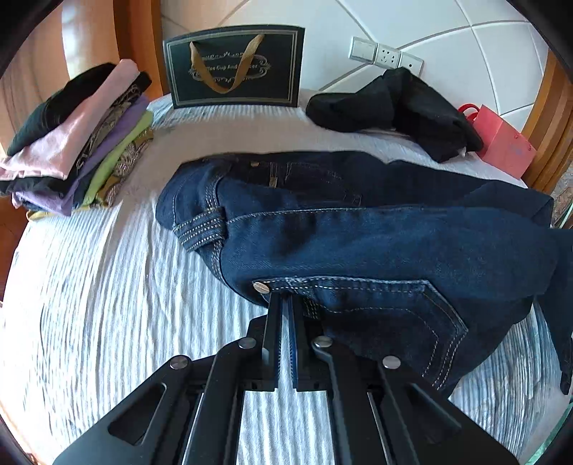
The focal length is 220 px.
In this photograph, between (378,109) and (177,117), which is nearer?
(378,109)

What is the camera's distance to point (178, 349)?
149mm

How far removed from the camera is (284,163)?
25.9cm

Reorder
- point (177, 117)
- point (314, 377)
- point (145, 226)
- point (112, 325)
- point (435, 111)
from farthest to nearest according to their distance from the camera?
point (177, 117) > point (435, 111) > point (145, 226) > point (112, 325) > point (314, 377)

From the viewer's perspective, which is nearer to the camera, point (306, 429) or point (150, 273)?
point (306, 429)

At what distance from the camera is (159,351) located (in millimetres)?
146

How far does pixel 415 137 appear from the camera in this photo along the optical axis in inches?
13.58

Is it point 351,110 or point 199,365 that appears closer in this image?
point 199,365

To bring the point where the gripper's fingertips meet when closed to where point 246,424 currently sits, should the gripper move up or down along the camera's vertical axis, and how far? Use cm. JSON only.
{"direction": "down", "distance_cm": 10.1}

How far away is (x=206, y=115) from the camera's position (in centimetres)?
35.5

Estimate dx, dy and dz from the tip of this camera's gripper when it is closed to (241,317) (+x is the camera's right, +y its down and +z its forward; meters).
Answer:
(-0.034, 0.026, 0.039)

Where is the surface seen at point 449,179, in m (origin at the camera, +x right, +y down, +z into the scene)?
(0.269, -0.102, 0.275)

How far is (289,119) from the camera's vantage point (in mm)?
351

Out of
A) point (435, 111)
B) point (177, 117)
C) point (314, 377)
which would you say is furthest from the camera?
point (177, 117)

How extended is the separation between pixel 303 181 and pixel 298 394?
0.694 feet

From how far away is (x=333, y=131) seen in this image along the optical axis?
0.336m

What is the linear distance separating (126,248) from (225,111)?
0.320 meters

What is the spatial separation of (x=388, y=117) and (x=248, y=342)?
0.359 metres

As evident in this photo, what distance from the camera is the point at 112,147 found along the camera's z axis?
8.72 inches

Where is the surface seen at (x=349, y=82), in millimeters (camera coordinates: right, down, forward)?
(210, -511, 548)

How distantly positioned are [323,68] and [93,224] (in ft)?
2.300

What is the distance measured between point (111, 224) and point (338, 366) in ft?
0.921

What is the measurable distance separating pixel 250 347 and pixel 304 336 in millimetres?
22

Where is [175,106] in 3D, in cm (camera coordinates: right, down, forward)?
(-23.8, -30.0, 37.7)

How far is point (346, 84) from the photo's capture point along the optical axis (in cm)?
55.6

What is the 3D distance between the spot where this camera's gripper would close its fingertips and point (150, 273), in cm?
13.8

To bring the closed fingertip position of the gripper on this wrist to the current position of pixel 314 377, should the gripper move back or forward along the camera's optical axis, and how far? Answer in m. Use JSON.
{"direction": "back", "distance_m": 0.065}
